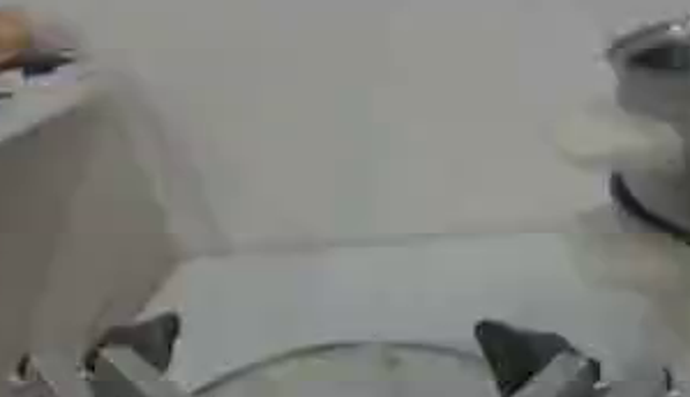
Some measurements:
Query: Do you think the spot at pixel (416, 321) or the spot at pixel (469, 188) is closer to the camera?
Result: The spot at pixel (416, 321).
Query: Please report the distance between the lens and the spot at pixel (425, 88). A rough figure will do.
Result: Its depth is about 74 cm.
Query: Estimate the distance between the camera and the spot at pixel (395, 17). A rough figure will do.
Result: It's 72 cm away.
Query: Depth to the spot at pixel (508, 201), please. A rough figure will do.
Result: Looks like 76 cm.
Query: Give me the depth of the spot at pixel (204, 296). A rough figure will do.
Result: Maybe 71 cm.
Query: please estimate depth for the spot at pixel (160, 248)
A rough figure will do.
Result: It's roughly 82 cm from the lens.
